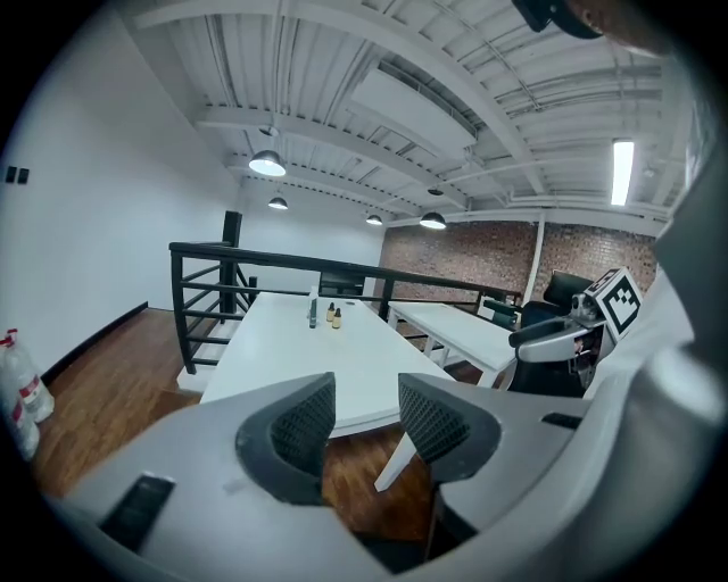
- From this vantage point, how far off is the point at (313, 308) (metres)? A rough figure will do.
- 0.7 m
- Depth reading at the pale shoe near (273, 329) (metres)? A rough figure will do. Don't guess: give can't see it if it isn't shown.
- can't see it
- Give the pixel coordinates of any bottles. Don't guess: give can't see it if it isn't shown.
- (330, 316)
